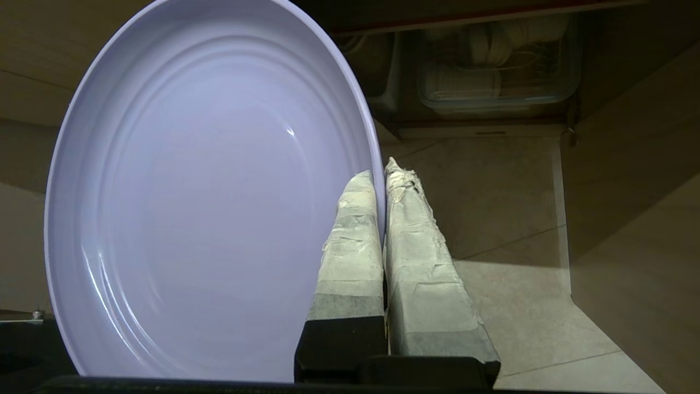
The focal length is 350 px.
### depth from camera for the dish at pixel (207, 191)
18.3cm

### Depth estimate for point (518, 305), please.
93.8cm

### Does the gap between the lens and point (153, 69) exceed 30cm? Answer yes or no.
No

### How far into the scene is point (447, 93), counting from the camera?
71.6cm

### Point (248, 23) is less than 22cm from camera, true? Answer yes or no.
Yes

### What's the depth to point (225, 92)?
17.8cm

